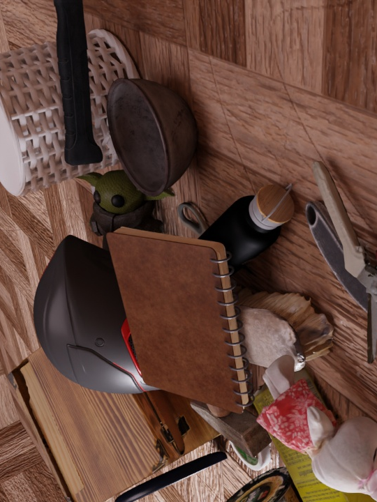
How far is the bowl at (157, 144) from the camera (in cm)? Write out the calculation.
Edges: (150, 80), (150, 196)
Physical span ≈ 14.2 cm
Apparent span = 196 − 80 = 116 px
Focal length ≈ 640 px
Distance = focal length × physical span / apparent span = 640 × 14.2 / 116 = 78.3 cm
